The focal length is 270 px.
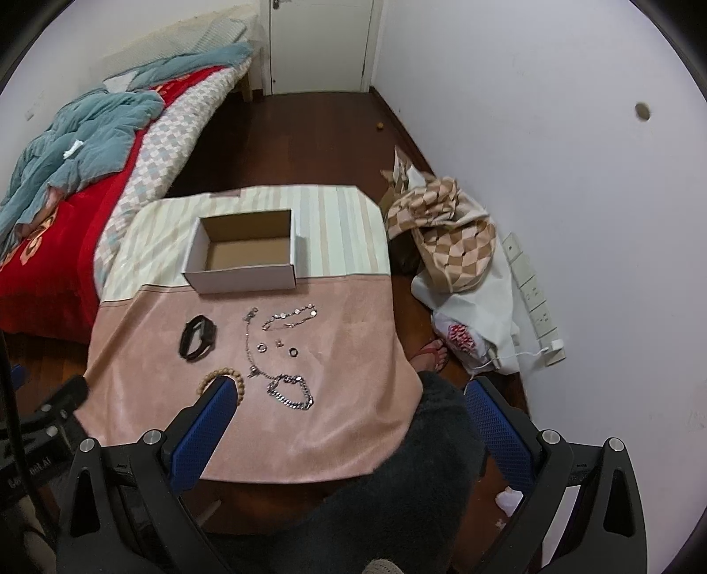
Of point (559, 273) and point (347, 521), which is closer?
point (347, 521)

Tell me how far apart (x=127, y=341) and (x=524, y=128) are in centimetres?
115.0

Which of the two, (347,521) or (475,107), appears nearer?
(347,521)

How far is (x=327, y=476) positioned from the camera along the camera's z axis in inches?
12.57

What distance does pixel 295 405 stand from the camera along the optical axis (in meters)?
0.365

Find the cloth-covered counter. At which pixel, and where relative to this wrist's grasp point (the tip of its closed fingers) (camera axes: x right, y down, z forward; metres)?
(345, 424), offset (-0.010, 0.138, 0.226)

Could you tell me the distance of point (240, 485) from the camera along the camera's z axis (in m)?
0.652

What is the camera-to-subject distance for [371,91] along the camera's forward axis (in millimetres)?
1926

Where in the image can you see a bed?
(66, 185)

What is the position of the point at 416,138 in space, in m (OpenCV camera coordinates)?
(0.388, -0.967, 1.387)

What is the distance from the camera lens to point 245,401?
1.178 feet

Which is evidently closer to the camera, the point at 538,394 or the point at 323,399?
the point at 323,399

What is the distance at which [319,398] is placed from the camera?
37.5cm

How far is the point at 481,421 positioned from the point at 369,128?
6.305 ft

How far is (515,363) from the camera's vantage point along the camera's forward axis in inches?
28.11

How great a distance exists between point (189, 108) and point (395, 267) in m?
1.100

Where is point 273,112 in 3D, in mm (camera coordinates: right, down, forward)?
(-584, -1415, 1633)

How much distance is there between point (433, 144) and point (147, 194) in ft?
4.244

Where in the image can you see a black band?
[198,338]

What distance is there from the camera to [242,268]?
0.380 meters

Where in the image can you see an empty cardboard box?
(241, 276)
